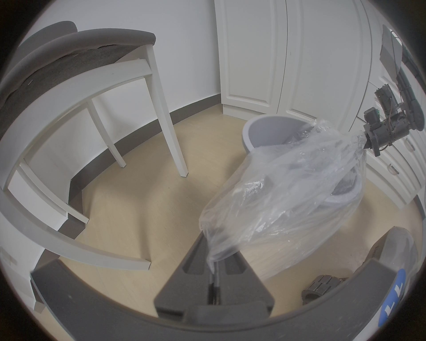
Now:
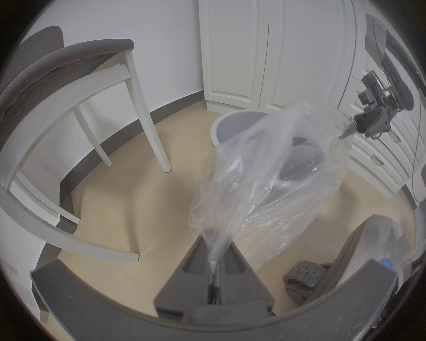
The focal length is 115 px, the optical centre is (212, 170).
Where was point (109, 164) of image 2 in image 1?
[122, 165]
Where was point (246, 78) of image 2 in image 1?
[265, 82]
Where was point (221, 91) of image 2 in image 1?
[239, 95]
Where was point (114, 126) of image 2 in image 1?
[129, 126]
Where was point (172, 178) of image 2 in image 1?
[189, 183]
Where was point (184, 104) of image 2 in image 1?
[200, 108]
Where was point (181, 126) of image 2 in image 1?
[198, 130]
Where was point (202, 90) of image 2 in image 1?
[218, 94]
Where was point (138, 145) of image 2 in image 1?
[153, 146]
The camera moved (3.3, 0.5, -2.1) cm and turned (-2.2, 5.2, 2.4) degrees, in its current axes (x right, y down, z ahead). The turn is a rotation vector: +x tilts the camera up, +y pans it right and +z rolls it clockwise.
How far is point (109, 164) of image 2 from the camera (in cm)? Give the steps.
Same point in image 1: (122, 165)
Lens distortion: too large to triangulate
Depth by eye: about 47.9 cm
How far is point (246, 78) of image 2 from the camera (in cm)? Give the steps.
Same point in image 1: (265, 82)
Lens distortion: too large to triangulate
Depth by eye: about 51.1 cm
